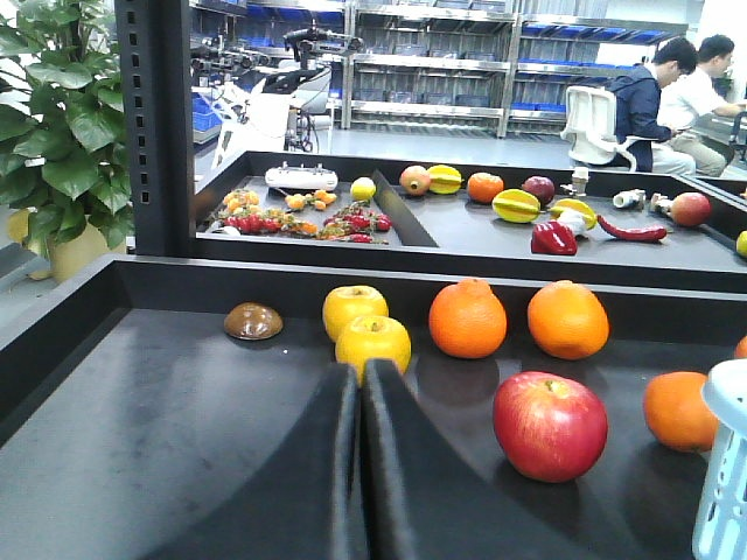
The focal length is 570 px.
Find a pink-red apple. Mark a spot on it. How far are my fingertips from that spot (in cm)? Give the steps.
Where the fingertips would meet: at (363, 397), depth: about 12.0 cm
Pink-red apple: at (549, 426), depth: about 48.9 cm
Ahead = object depth - fingertip depth = 48.9 - 12.0 = 36.9 cm
Right of the fingertips: about 15.7 cm
Down from the fingertips: about 11.6 cm
Distance = sqrt(ahead^2 + right^2 + down^2) = sqrt(36.9^2 + 15.7^2 + 11.6^2) = 41.7 cm
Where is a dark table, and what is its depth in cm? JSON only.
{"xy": [141, 433], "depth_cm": 52.9}
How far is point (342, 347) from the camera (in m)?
0.628
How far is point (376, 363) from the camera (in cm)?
11.1
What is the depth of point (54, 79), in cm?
194.6
